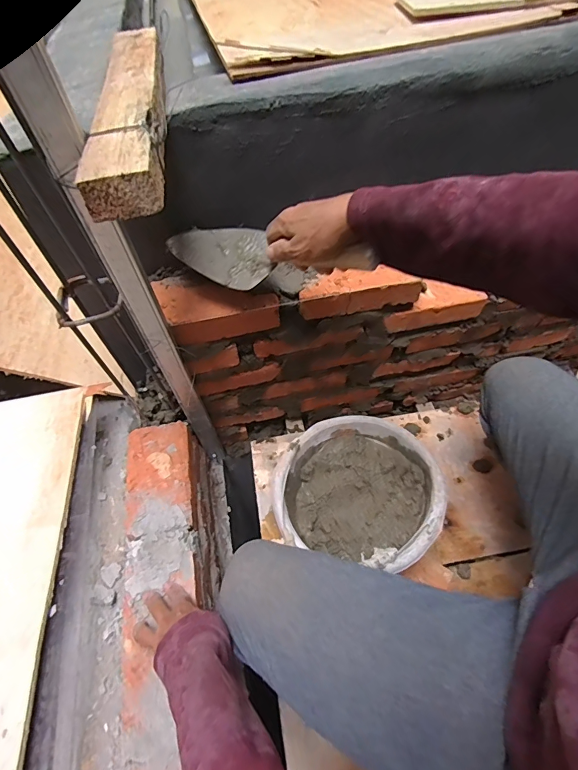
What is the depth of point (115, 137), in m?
0.42
